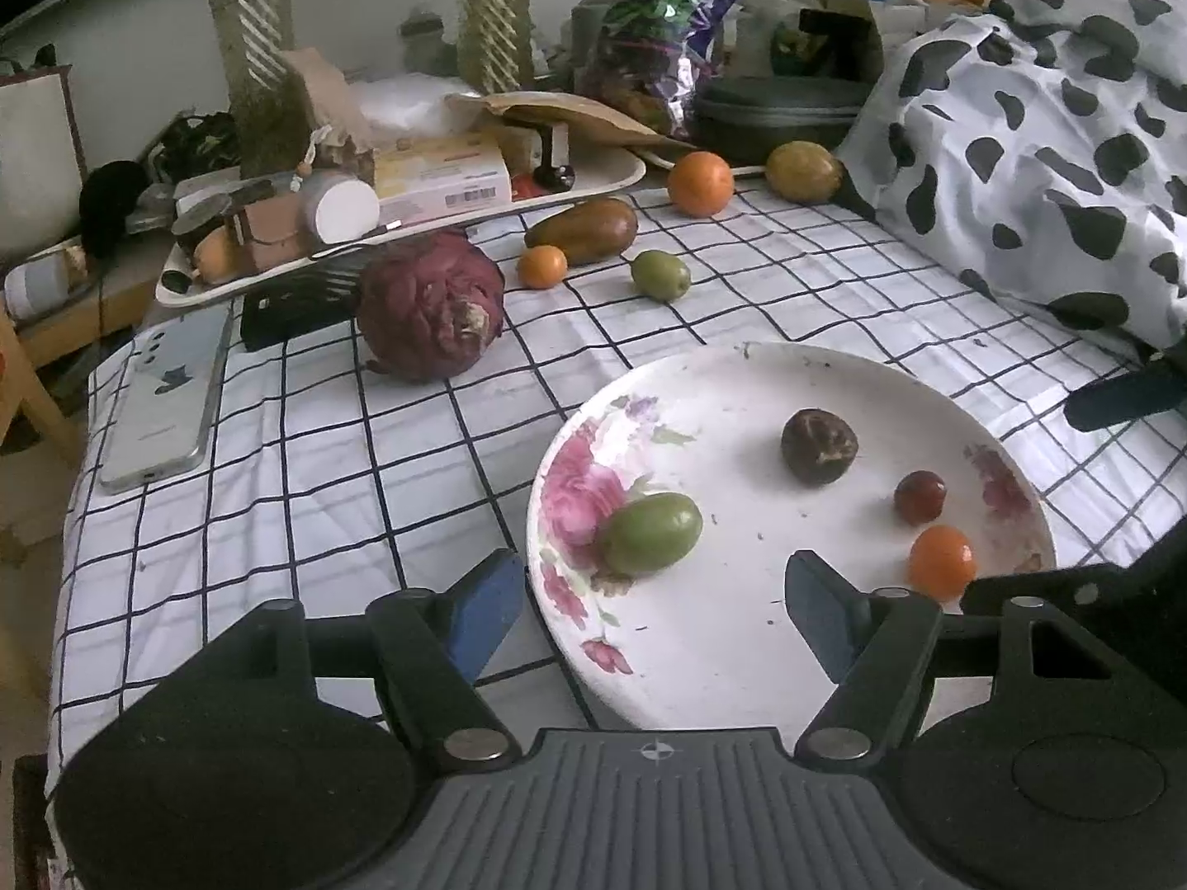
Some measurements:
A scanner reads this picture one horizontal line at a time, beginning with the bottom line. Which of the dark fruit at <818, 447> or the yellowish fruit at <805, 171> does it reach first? The dark fruit.
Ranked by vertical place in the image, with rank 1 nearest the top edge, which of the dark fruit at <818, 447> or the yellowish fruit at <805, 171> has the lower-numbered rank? The yellowish fruit.
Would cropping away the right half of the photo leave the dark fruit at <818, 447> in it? No.
